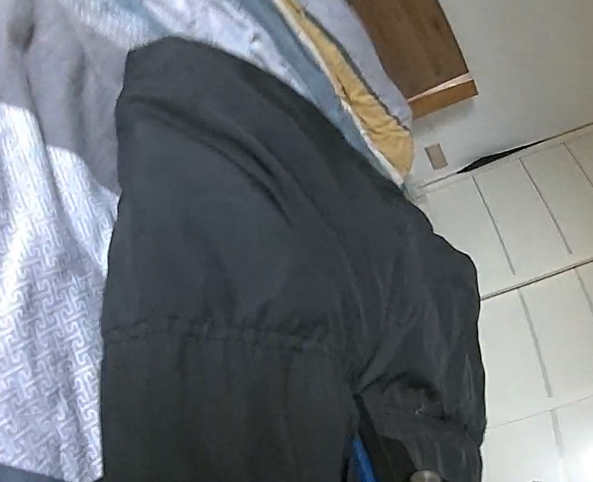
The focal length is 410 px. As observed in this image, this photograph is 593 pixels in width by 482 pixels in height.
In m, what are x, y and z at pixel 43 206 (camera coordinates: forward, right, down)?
(0.186, -0.134, -0.023)

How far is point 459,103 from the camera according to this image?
1.815m

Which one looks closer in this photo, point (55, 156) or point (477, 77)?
point (55, 156)

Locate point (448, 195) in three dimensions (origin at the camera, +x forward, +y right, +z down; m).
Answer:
(2.146, 0.842, -0.268)

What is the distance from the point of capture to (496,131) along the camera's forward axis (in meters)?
1.919

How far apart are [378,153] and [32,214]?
130.6 centimetres

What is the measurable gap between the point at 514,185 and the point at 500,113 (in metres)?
0.376

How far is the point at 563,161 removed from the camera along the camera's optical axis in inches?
70.16

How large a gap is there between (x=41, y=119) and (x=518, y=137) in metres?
2.249

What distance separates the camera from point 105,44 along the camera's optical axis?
0.290 meters

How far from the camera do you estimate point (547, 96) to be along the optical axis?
5.585 ft

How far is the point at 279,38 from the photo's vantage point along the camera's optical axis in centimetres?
81.9

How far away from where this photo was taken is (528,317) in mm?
1511

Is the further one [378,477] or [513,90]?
[513,90]

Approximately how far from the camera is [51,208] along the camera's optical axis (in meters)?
0.192

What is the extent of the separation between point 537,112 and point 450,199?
70.6 centimetres

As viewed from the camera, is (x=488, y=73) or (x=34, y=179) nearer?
(x=34, y=179)
